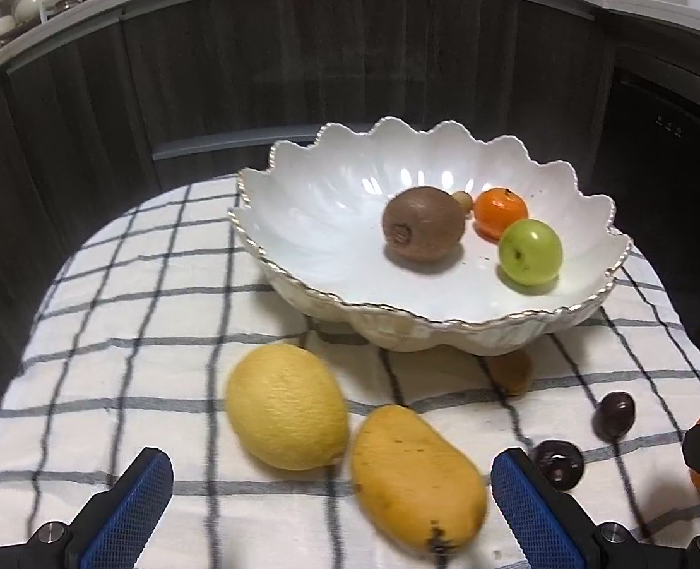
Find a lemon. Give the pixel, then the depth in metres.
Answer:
(286, 404), 0.153 metres

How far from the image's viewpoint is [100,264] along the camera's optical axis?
32.1cm

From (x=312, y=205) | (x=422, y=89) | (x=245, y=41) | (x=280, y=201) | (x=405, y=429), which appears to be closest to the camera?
(x=405, y=429)

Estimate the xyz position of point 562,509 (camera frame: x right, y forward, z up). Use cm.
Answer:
(5.0, 6.8, -4.9)

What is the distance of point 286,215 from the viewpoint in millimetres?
303

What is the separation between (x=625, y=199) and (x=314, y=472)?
2.621 feet

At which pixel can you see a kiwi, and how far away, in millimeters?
(421, 223), 262 millimeters

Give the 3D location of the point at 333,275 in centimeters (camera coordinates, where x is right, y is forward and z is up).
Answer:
(-1.2, 28.1, 0.6)

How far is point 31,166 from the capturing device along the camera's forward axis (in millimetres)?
722

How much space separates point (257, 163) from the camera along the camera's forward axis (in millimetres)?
802

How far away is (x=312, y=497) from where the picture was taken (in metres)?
0.16

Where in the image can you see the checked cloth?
(134,315)

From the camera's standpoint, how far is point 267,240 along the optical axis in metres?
0.26

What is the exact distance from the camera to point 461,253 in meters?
0.30

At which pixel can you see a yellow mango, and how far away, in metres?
[415, 496], 0.132 metres

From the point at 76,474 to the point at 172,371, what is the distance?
0.297ft

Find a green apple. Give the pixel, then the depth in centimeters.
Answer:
[529, 250], 24.3 centimeters

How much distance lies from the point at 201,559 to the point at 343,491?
0.250ft

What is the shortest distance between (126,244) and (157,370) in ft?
0.61

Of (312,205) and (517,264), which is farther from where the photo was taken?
(312,205)

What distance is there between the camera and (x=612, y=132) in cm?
64.5

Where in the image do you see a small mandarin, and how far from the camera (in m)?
[498, 213], 0.298 m

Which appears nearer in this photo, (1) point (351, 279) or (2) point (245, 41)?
(1) point (351, 279)
